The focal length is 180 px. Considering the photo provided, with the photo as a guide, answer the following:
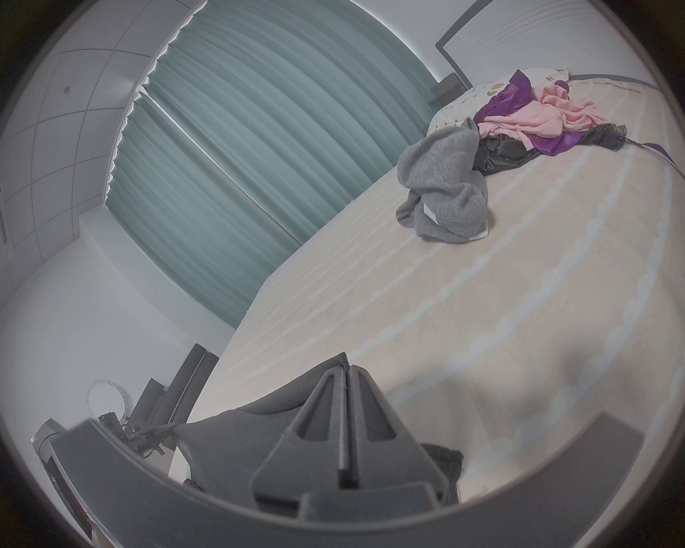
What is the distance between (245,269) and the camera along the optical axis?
5.919 ft

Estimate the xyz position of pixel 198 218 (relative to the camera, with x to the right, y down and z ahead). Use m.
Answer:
(-1.403, -0.539, 1.491)

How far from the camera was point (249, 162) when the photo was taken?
123.3 cm

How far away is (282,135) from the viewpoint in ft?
3.715

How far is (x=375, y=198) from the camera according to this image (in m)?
0.736

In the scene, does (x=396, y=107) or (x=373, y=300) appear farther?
(x=396, y=107)

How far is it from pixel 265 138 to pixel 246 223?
0.741 metres

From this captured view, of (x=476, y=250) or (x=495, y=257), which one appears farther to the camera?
(x=476, y=250)

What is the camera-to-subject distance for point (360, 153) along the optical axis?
1.214 m

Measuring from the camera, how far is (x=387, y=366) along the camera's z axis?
0.596 ft

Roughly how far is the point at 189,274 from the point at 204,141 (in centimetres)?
145.9

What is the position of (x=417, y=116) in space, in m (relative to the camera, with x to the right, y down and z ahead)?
(0.568, -1.185, 1.084)

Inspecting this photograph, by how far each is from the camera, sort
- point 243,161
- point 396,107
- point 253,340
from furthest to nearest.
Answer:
point 243,161, point 396,107, point 253,340

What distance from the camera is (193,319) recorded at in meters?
1.870

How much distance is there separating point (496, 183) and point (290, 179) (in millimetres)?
1389

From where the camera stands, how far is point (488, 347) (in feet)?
0.396

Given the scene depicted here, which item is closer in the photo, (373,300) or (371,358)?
(371,358)

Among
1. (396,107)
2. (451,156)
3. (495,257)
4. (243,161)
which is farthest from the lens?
(243,161)

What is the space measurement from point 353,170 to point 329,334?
131.3cm

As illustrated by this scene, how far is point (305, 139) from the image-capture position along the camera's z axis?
1.154 metres

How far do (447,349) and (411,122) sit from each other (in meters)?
1.596

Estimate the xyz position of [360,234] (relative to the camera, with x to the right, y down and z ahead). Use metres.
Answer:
(0.053, -0.113, 0.534)

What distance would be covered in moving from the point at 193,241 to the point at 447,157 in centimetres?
221.9
